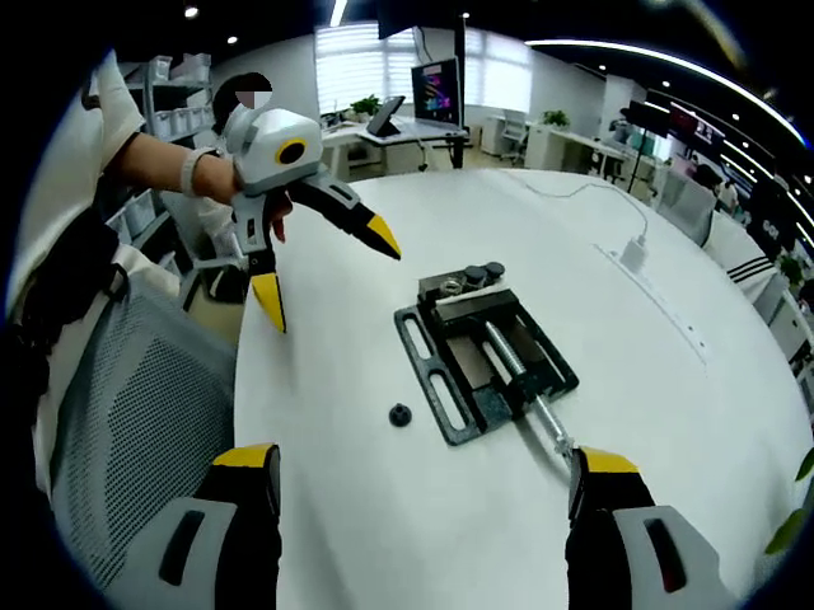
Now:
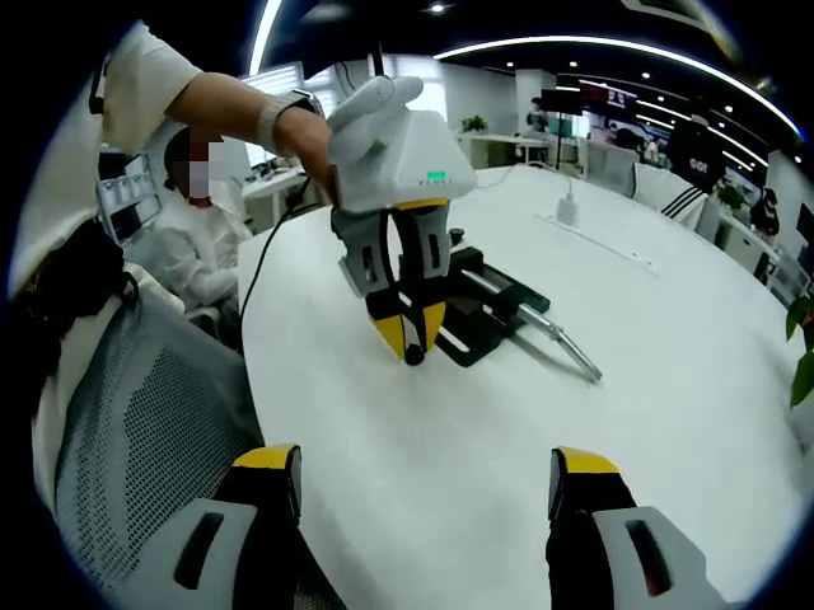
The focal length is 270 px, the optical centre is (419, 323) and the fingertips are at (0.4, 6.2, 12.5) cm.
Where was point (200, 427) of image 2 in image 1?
[186, 424]
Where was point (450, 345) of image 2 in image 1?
[444, 414]
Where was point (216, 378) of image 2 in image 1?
[208, 372]
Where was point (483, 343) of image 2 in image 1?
[483, 423]
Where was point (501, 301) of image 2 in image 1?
[517, 387]
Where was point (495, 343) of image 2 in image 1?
[496, 426]
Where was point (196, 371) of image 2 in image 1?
[186, 364]
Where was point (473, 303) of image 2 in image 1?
[485, 372]
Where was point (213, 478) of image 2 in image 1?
[192, 476]
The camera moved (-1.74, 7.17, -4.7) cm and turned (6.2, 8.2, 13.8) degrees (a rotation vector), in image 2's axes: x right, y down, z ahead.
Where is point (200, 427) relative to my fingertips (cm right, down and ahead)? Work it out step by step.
In image 1: (186, 424)
Lens distortion: too large to triangulate
Estimated depth ≈ 16.5 cm
Right of the camera ≈ -19.2 cm
Down from the camera ≈ 9.1 cm
Offset = (right, down, depth) - fingertips = (-19.2, 9.1, 16.5) - (0.4, 6.2, 12.5) = (-19.6, 2.9, 4.0) cm
Between the fingers? no
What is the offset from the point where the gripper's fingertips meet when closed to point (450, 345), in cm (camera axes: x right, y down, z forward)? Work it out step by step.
In image 1: (444, 414)
Lens distortion: small
Corrected for the turn = (444, 414) rotated by (-6.2, -8.2, -13.8) degrees = (431, 442)
Disparity in y = 442 - 345 = 97 px
Pixels from centre = 442 - 323 = 119 px
Depth = (focal length * move down - pixels from centre * move ahead) / disparity = (270 * 7.17 - 119 * (-4.7)) / 97 = (1935.9 - (-559.3)) / 97 = 2495.2 / 97 = 25.7 cm
Right of the camera = (x - centre x) * depth / focal length = (450 - 419) * 25.7 / 270 = 3.0 cm
Down from the camera = (y - centre y) * depth / focal length = (345 - 323) * 25.7 / 270 = 2.1 cm
Offset = (right, down, depth) - fingertips = (3.0, 2.1, 25.7) - (0.4, 6.2, 12.5) = (2.6, -4.1, 13.2) cm
Between the fingers? no
